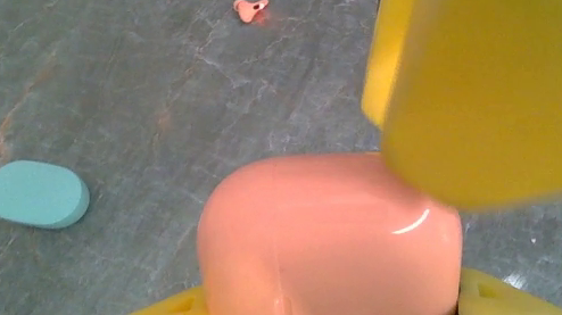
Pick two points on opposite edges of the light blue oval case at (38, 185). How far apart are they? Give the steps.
Actual size: about 4.1 cm
Opposite edges: (30, 225), (44, 163)
Apparent size = sqrt((44 - 30)^2 + (225 - 163)^2) = 64 px
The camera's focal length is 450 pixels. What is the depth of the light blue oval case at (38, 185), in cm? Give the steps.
Depth = focal length * actual size / apparent size = 450 * 4.1 / 64 = 28.8 cm
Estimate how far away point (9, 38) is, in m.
0.351
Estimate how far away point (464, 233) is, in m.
0.364
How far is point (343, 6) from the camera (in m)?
0.415
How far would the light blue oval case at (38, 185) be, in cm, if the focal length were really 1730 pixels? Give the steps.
Depth = focal length * actual size / apparent size = 1730 * 4.1 / 64 = 110.8 cm
